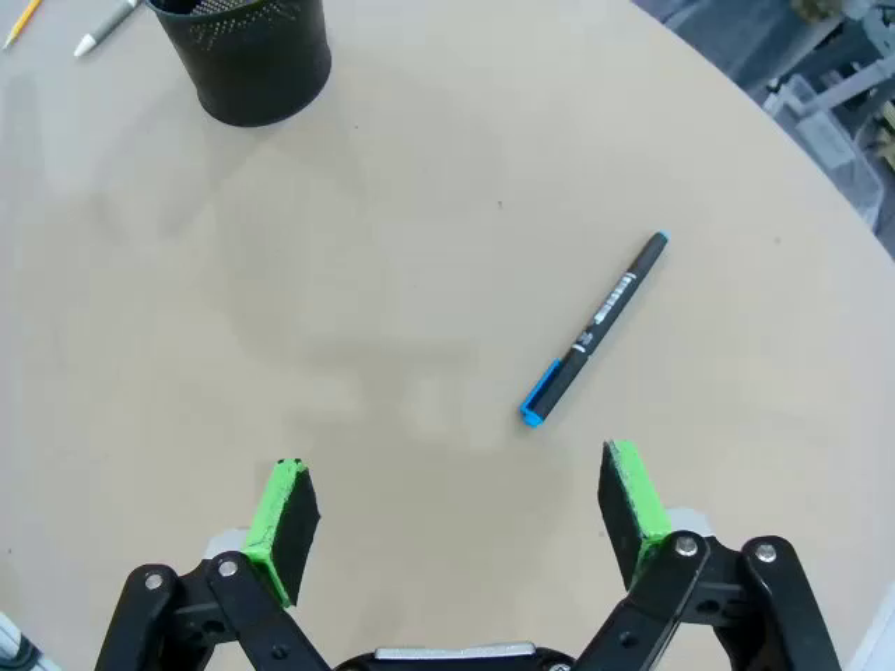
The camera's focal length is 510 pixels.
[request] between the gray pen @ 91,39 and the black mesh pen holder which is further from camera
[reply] The gray pen.
